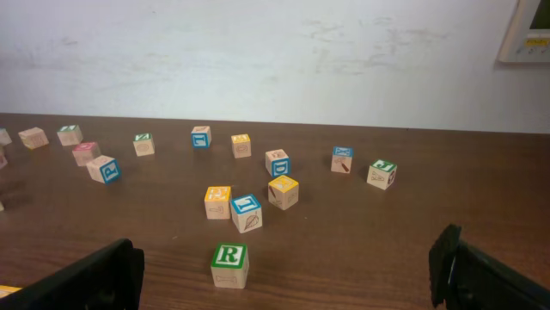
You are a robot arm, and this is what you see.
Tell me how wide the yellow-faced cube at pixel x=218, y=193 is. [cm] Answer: My estimate is 3.1 cm.
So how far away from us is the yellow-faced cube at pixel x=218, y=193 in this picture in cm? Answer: Estimated at 35.9 cm.
